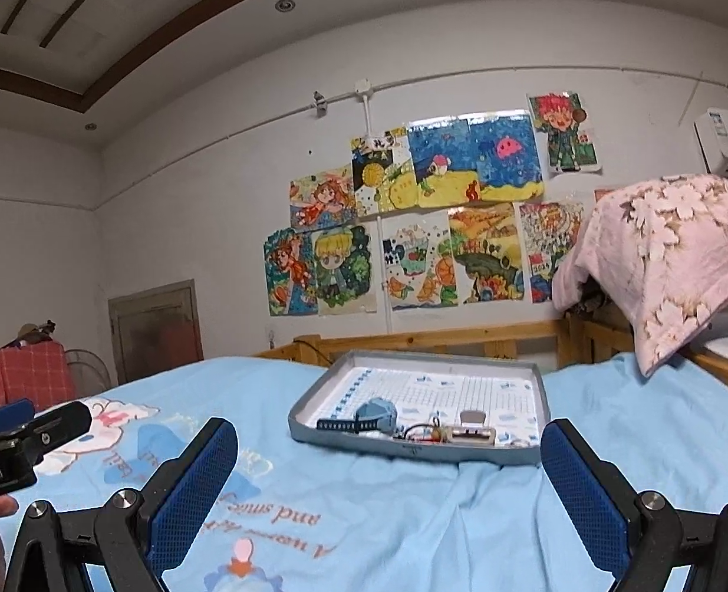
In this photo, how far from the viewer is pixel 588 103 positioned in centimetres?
111.4

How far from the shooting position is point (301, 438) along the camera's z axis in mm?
476

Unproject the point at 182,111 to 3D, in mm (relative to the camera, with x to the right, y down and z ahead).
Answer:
(-1118, -1135, 1815)

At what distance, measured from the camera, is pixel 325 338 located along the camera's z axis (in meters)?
1.49

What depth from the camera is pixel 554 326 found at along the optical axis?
45.99 inches

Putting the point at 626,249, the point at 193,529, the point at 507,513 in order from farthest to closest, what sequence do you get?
the point at 626,249 > the point at 507,513 > the point at 193,529

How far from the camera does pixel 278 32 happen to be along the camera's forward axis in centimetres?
148.9

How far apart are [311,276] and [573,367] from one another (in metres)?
1.15

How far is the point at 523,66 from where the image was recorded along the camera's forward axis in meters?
1.20

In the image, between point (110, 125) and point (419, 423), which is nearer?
point (419, 423)

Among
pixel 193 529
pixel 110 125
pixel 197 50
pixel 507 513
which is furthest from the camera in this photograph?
pixel 110 125

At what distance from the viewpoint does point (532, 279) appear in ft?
4.04

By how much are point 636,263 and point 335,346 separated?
1.14 meters

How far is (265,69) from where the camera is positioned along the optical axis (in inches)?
63.19

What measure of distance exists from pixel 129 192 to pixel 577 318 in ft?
8.42

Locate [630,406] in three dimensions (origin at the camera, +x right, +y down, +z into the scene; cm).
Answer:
(34.5, 14.0, 36.3)

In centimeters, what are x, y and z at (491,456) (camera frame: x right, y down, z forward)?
(14.9, 18.7, 37.9)

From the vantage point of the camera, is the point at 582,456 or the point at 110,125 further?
the point at 110,125

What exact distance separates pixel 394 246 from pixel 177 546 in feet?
4.50

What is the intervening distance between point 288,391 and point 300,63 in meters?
1.64

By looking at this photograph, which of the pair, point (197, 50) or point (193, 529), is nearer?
point (193, 529)

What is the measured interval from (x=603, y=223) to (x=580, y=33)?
3.955 ft

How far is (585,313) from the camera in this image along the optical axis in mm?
998
